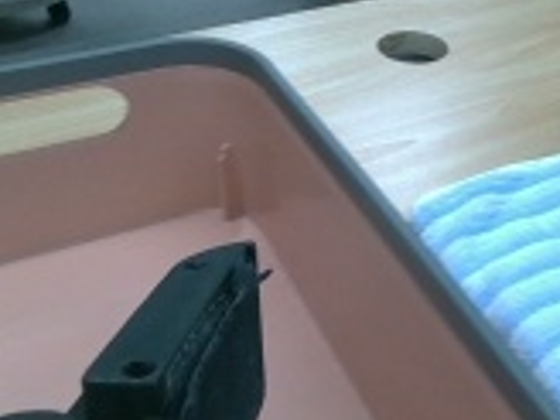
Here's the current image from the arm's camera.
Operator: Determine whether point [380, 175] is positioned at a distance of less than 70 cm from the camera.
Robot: yes
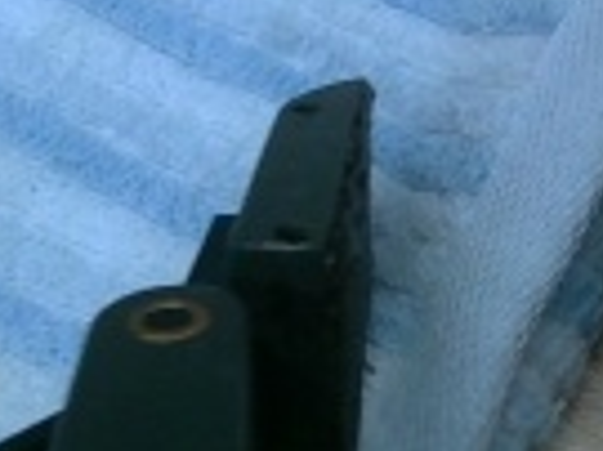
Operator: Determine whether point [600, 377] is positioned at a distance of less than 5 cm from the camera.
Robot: no
